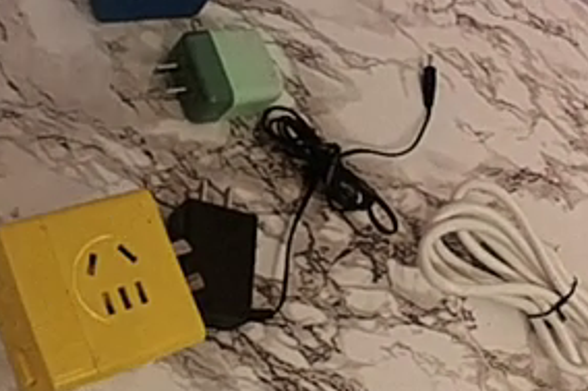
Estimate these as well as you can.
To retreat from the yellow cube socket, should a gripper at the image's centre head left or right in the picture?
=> right
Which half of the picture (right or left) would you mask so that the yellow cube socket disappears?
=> left
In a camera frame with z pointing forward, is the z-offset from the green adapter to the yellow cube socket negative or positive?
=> negative
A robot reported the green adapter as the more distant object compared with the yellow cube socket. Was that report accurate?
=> yes
